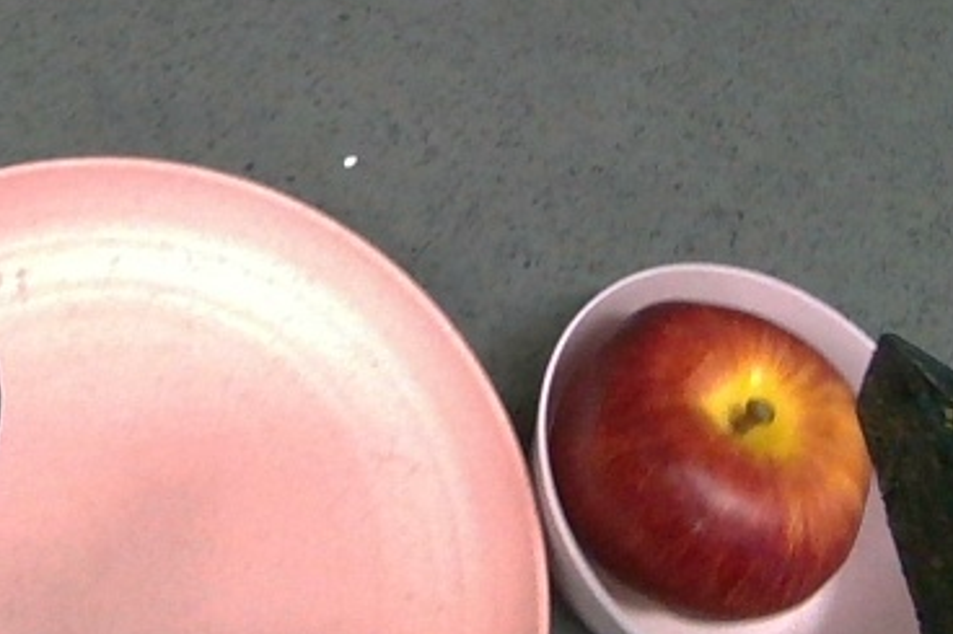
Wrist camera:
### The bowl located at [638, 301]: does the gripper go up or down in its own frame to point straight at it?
In the gripper's frame, pointing straight at the bowl located at [638, 301] requires the gripper to move down.

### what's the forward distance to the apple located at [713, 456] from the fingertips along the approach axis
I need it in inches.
Approximately 3.9in.

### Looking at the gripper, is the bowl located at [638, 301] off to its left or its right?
I'm going with right.

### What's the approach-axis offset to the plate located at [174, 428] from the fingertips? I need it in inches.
Estimated 5.5in.

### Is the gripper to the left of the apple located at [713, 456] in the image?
yes

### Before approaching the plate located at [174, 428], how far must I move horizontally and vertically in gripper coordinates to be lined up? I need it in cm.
Move the gripper 5.2cm to the left and 13.9cm down.

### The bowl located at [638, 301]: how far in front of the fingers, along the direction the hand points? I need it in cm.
Close to 16.5cm.

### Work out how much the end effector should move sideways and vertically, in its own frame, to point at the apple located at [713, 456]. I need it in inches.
Go 3.2in to the right and 4.4in down.

